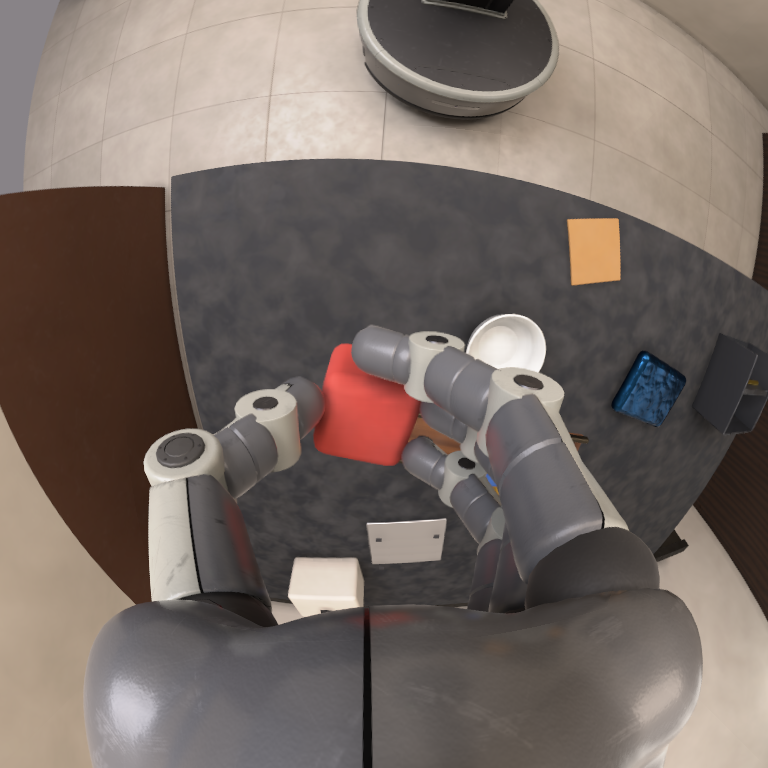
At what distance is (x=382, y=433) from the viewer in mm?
163

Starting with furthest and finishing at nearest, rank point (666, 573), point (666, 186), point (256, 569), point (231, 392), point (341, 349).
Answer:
point (666, 573) → point (666, 186) → point (231, 392) → point (341, 349) → point (256, 569)

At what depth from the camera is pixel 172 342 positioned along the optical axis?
1.154m

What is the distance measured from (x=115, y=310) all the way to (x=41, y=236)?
37.9 cm

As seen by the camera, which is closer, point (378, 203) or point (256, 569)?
point (256, 569)

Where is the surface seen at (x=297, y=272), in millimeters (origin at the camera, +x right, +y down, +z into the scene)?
(-116, -150, 416)

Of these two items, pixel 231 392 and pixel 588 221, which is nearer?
pixel 588 221

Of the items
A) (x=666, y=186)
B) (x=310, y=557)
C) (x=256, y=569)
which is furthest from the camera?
(x=666, y=186)

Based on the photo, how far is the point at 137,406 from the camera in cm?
93.6

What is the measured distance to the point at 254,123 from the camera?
827mm

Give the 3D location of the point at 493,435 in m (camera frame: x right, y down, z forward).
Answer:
(0.029, 0.013, 0.082)

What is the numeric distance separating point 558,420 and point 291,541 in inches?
29.69

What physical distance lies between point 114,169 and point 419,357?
158.5cm

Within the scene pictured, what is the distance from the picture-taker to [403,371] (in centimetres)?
12.3

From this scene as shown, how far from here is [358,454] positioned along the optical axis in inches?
6.64

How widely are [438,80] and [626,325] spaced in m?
0.760

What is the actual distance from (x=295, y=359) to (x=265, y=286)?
11.7 centimetres

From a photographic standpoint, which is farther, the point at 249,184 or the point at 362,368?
the point at 249,184

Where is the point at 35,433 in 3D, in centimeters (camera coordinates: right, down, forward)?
(-85.0, 12.1, 47.3)

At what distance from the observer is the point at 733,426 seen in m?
0.459

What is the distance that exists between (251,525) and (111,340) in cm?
72.5

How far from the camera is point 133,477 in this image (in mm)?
892

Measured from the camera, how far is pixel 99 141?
742mm
